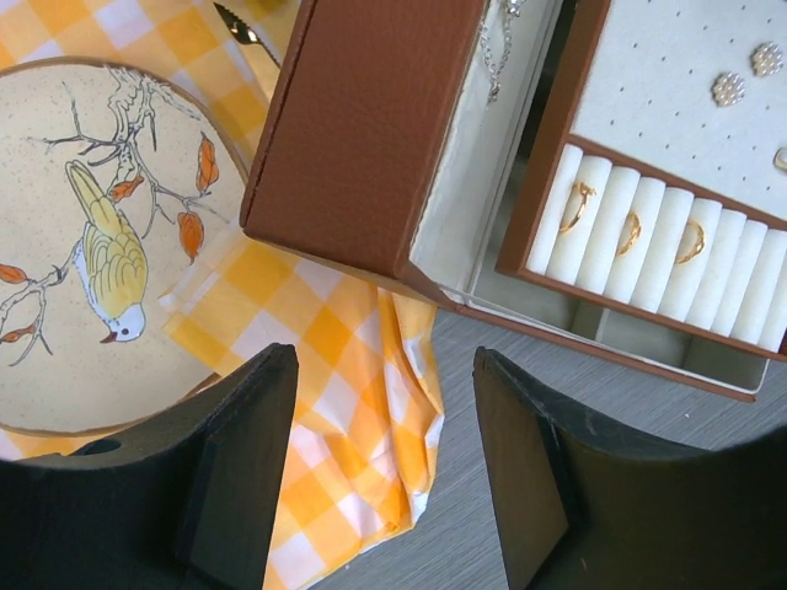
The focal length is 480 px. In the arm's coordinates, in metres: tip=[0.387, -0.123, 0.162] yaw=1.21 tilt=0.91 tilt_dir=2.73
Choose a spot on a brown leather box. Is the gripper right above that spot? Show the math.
Brown leather box: pixel (389, 171)
Going straight down, the gripper lands at: (370, 335)
Offset right in the picture ≈ -0.005 m (as if seen from straight overhead; perspective puts the point's pixel right of the landing spot)
Offset up in the picture ≈ 0.035 m
Picture right, in the arm's axes = (cos(yaw), sin(yaw)) = (cos(1.21), sin(1.21)) = (0.353, 0.936)
Picture up, in the arm's axes = (-sin(yaw), cos(yaw)) = (-0.936, 0.353)
Move = offset right × picture right + offset up × picture up = -0.005 × (0.353, 0.936) + 0.035 × (-0.936, 0.353) = (-0.035, 0.008) m
Target = tip + move = (0.387, -0.123) + (-0.035, 0.008) = (0.352, -0.115) m
Length of the move = √((-0.035)² + 0.008²) = 0.036 m
Lined up (within 0.02 m)? 0.036 ≥ 0.02, so no
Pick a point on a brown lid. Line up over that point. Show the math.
Brown lid: pixel (373, 74)
Going straight down, the gripper lands at: (370, 335)
Offset right in the picture ≈ -0.007 m
Offset up in the picture ≈ 0.050 m
Picture right, in the arm's axes = (cos(yaw), sin(yaw)) = (cos(1.21), sin(1.21)) = (0.353, 0.936)
Picture up, in the arm's axes = (-sin(yaw), cos(yaw)) = (-0.936, 0.353)
Move = offset right × picture right + offset up × picture up = -0.007 × (0.353, 0.936) + 0.050 × (-0.936, 0.353) = (-0.049, 0.011) m
Target = tip + move = (0.387, -0.123) + (-0.049, 0.011) = (0.338, -0.112) m
Length of the move = √((-0.049)² + 0.011²) = 0.050 m
Lined up before the move (within 0.02 m)? 0.050 ≥ 0.02, so no
